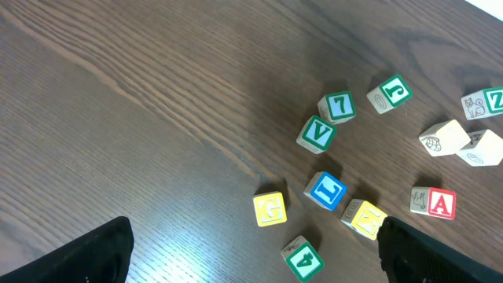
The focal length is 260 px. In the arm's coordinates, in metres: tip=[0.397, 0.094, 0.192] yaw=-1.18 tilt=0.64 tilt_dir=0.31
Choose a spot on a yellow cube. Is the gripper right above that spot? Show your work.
Yellow cube: at (268, 201)
Going straight down, the gripper lands at: (241, 202)
Offset right in the picture ≈ 0.027 m
Offset up in the picture ≈ 0.002 m
Picture right, in the arm's axes = (cos(yaw), sin(yaw)) = (cos(-1.18), sin(-1.18)) = (0.381, -0.925)
Picture up, in the arm's axes = (-sin(yaw), cos(yaw)) = (0.925, 0.381)
Move = offset right × picture right + offset up × picture up = 0.027 × (0.381, -0.925) + 0.002 × (0.925, 0.381) = (0.012, -0.024) m
Target = tip + move = (0.397, 0.094) + (0.012, -0.024) = (0.409, 0.070) m
Distance to move = √(0.012² + (-0.024)²) = 0.027 m
Lined up (within 0.02 m)? 0.027 ≥ 0.02, so no
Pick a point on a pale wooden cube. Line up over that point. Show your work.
Pale wooden cube: at (481, 152)
Going straight down, the gripper lands at: (241, 202)
Offset right in the picture ≈ 0.264 m
Offset up in the picture ≈ 0.056 m
Picture right, in the arm's axes = (cos(yaw), sin(yaw)) = (cos(-1.18), sin(-1.18)) = (0.381, -0.925)
Picture up, in the arm's axes = (-sin(yaw), cos(yaw)) = (0.925, 0.381)
Move = offset right × picture right + offset up × picture up = 0.264 × (0.381, -0.925) + 0.056 × (0.925, 0.381) = (0.152, -0.223) m
Target = tip + move = (0.397, 0.094) + (0.152, -0.223) = (0.549, -0.129) m
Distance to move = √(0.152² + (-0.223)²) = 0.270 m
Lined up to begin with (within 0.02 m)? 0.270 ≥ 0.02, so no
